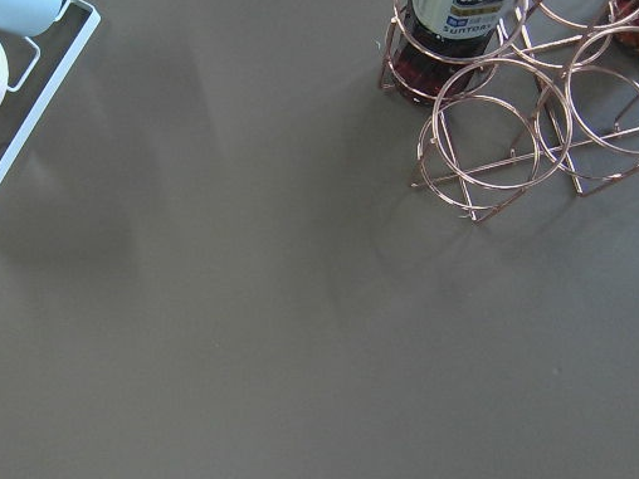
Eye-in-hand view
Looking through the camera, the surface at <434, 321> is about 18.4 in away.
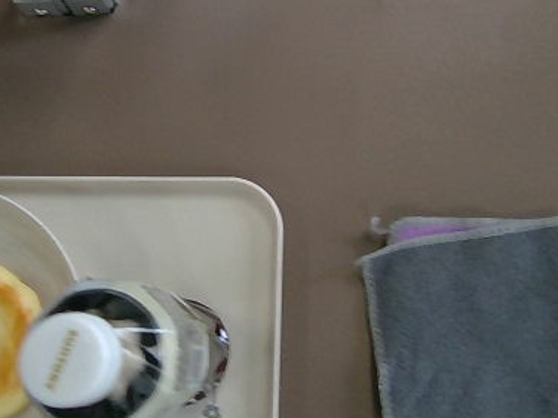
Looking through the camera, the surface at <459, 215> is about 16.9 in away.
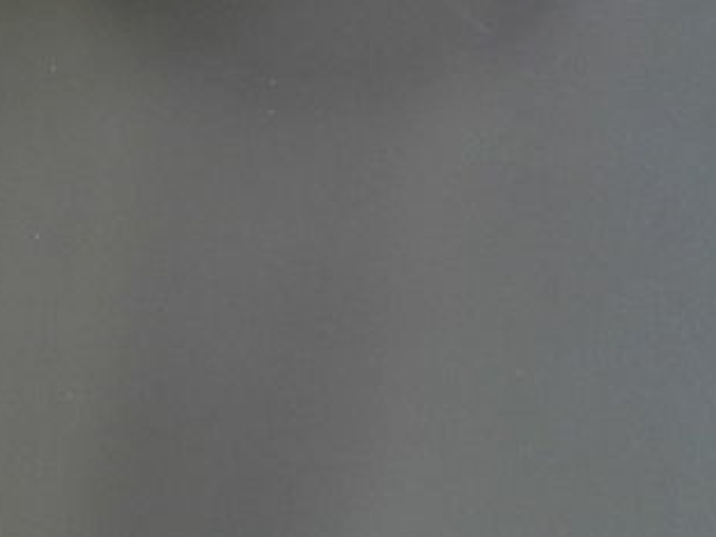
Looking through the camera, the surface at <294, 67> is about 16.0 in away.
